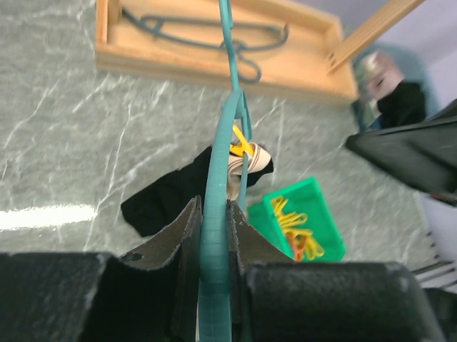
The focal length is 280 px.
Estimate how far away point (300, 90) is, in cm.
59.7
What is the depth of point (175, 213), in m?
0.422
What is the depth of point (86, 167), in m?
0.416
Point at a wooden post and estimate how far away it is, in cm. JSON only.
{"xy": [390, 13], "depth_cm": 55.5}
